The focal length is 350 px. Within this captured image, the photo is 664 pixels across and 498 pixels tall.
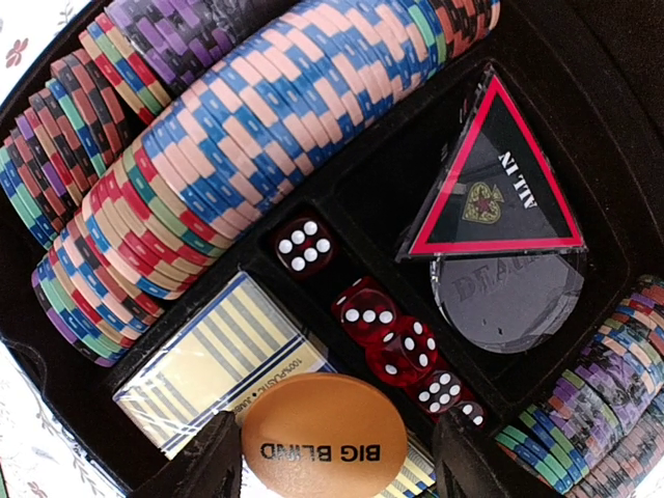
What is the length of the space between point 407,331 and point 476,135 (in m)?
0.060

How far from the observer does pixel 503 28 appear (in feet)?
0.277

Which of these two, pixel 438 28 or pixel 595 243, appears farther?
pixel 595 243

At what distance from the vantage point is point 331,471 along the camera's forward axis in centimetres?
8.8

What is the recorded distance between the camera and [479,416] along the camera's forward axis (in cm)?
10.1

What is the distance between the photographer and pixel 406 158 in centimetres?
10.3

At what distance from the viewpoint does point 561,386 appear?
96 mm

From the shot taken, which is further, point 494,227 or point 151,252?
point 494,227

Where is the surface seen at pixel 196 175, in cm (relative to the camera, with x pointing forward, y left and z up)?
(7.1, 2.9, 1.5)

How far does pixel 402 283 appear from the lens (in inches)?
4.06

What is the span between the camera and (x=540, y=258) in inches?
4.19

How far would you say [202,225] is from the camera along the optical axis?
7.6 centimetres

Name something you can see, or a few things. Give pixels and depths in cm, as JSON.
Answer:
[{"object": "orange BIG BLIND button", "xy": [321, 446], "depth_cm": 8.8}, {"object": "striped card deck", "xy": [208, 369], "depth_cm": 9.2}, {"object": "chip rows", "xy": [259, 125], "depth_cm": 7.2}]

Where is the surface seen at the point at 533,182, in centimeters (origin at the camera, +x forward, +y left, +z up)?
(9.4, -6.0, 1.9)

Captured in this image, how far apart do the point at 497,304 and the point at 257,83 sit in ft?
0.314

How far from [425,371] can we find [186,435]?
2.99 inches

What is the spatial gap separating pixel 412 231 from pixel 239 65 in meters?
0.060
